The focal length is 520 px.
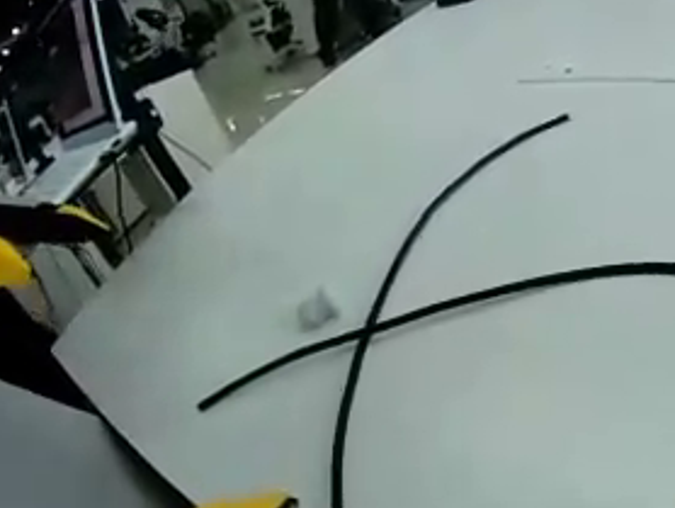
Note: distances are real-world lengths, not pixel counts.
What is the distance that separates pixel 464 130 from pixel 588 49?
0.779ft

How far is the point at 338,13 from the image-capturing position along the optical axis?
3.96 meters

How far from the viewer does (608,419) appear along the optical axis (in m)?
0.23

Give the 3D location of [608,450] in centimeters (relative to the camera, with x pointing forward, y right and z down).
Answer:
(21.8, 13.2, 10.1)

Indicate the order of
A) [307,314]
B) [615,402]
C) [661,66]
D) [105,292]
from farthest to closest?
[105,292], [661,66], [307,314], [615,402]

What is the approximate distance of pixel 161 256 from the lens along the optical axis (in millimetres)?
656

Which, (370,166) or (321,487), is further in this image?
(370,166)

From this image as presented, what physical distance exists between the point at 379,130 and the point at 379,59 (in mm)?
337

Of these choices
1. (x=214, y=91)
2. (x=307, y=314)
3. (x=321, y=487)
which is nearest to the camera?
(x=321, y=487)

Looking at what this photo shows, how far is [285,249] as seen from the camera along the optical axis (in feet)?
1.70

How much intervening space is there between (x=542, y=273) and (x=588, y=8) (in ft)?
2.15

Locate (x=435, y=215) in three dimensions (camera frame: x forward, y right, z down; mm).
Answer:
(442, 86, -34)

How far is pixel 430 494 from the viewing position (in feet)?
0.82

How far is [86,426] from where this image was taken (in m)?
0.43

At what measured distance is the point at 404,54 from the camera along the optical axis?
873 millimetres

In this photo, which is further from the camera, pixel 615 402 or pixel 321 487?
pixel 321 487

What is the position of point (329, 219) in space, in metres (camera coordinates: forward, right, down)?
(0.521, -0.009, -0.034)

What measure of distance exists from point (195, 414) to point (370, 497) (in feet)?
0.60

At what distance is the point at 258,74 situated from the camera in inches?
195.30

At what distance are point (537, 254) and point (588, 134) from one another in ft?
0.56

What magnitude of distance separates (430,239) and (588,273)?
0.472 ft

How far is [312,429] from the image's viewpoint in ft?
1.07

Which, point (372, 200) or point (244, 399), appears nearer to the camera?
point (244, 399)
